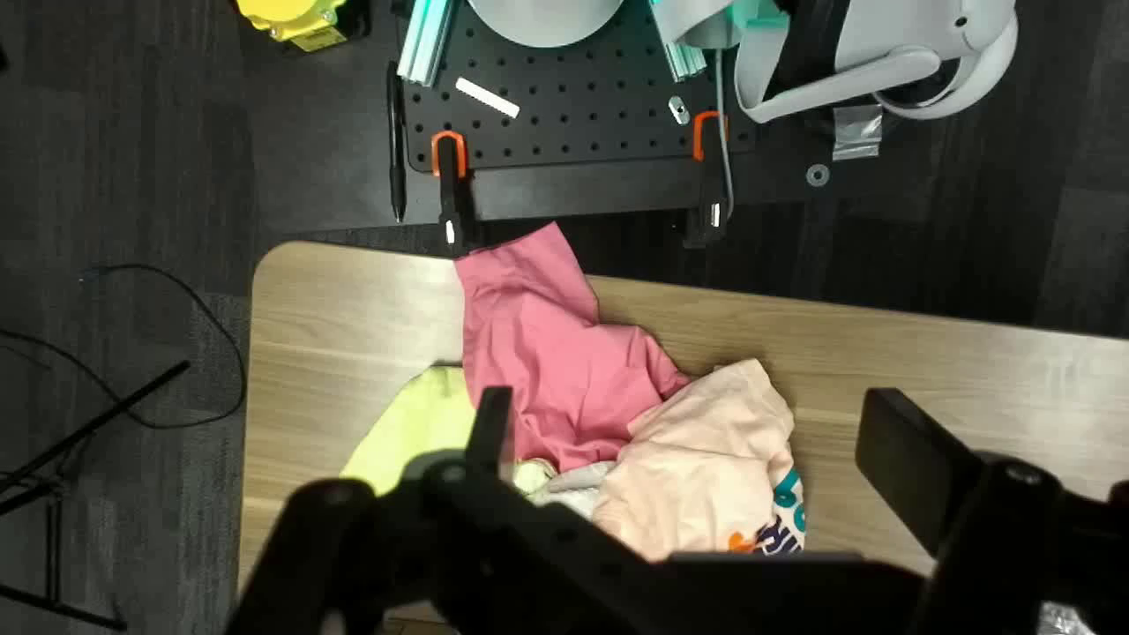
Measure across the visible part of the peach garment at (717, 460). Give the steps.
Physical span ≈ 17.3 cm
Endpoints: (608, 473), (790, 453)
Span in the image = sqrt((790 - 608)^2 + (473 - 453)^2) = 183 px
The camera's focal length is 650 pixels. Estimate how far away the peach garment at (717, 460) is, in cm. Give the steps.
Distance = focal length * physical span / span in the image = 650 * 17.3 / 183 = 61.4 cm
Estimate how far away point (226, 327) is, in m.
1.43
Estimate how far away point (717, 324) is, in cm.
63.8
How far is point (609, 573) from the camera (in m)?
0.08
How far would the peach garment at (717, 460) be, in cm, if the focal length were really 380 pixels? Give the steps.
Distance = focal length * physical span / span in the image = 380 * 17.3 / 183 = 35.9 cm
